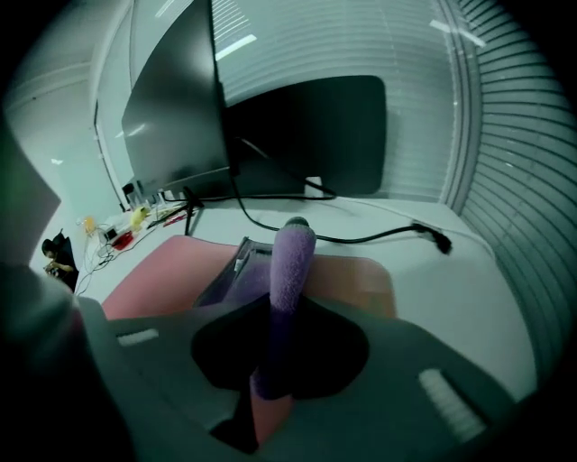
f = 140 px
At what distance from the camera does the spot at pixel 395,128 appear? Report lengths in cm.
Depth: 22.0cm.
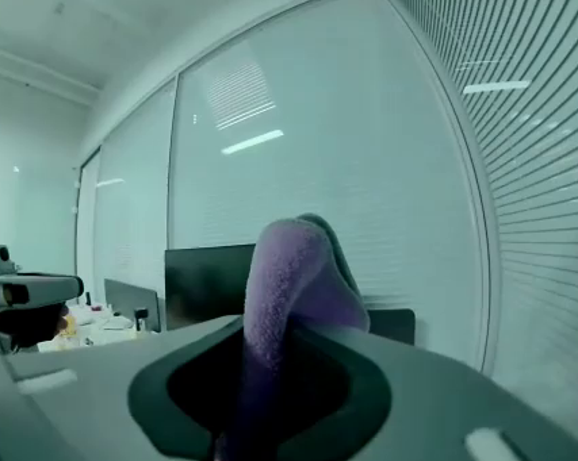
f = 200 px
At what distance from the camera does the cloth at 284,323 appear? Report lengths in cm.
Depth: 9.4cm.
